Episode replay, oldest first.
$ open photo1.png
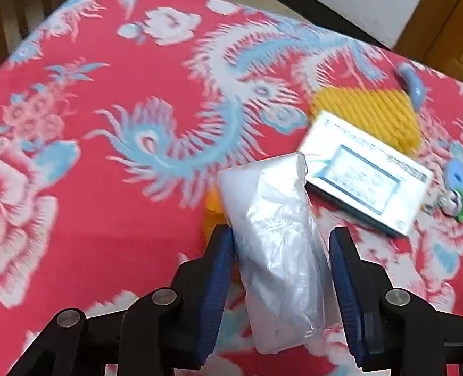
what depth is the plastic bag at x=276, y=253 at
~0.11 m
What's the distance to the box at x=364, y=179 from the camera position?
~0.20 m
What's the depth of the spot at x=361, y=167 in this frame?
~0.20 m
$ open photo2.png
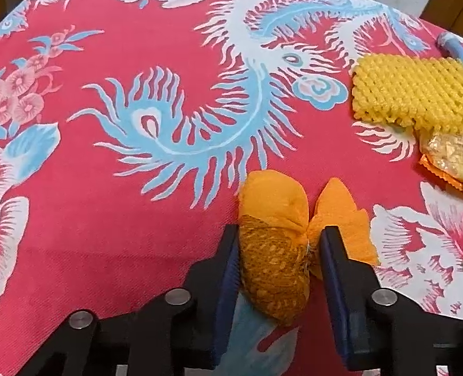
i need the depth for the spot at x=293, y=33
~0.22 m
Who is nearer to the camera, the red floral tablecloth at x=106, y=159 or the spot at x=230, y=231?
the spot at x=230, y=231
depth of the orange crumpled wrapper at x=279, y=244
~0.11 m
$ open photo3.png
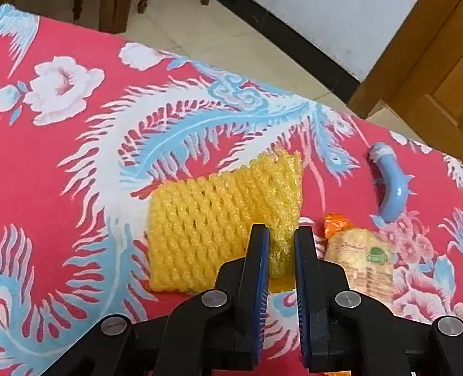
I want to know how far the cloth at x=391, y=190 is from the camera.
~0.23 m
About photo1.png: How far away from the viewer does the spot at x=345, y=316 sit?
~0.08 m
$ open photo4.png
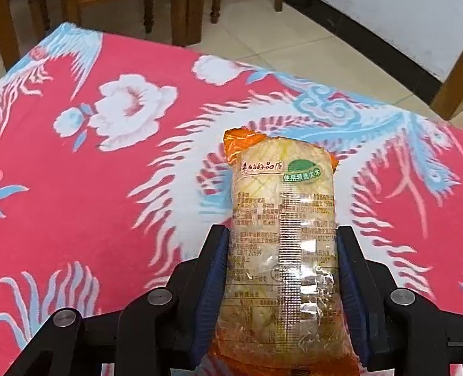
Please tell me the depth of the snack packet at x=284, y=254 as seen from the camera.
~0.11 m
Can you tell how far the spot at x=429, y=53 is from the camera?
~1.06 m
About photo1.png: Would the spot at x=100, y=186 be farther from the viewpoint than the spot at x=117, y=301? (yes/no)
yes
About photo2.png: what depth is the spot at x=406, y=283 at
~0.13 m
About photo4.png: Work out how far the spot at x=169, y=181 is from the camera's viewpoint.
~0.18 m
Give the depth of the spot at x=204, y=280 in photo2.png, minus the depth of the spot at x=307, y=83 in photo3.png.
-1.27 m
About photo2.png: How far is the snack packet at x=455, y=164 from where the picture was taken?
~0.16 m
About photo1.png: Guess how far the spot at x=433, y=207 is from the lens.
~0.23 m
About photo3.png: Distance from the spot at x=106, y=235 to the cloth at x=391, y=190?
~0.20 m
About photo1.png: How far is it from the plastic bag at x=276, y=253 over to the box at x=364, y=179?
~0.11 m
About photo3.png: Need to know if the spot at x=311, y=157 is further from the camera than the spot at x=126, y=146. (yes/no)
yes
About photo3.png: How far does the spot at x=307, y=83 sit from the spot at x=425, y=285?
~1.29 m
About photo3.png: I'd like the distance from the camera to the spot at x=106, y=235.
~0.16 m
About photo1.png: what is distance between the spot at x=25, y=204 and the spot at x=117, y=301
~0.08 m
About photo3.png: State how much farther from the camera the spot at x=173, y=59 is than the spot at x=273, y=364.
~0.12 m
